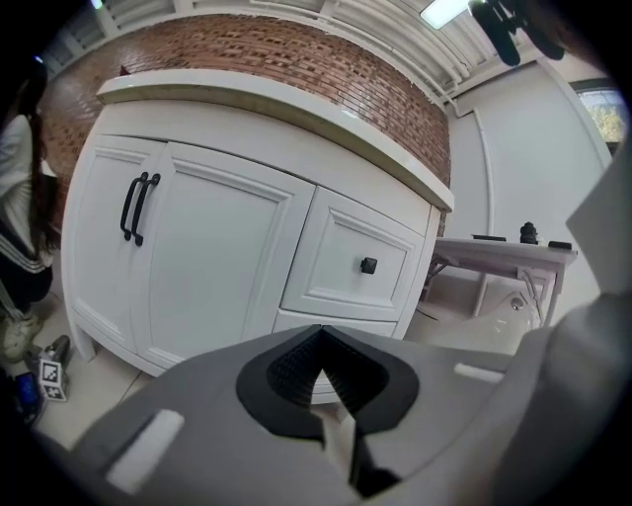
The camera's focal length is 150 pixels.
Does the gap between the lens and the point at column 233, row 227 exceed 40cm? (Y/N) N
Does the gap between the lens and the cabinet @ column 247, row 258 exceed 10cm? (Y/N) Y
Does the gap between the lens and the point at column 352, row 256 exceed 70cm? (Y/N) N
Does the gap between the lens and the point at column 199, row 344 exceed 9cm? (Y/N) Y
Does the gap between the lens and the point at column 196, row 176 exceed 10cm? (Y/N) Y
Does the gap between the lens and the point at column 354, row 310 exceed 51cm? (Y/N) N
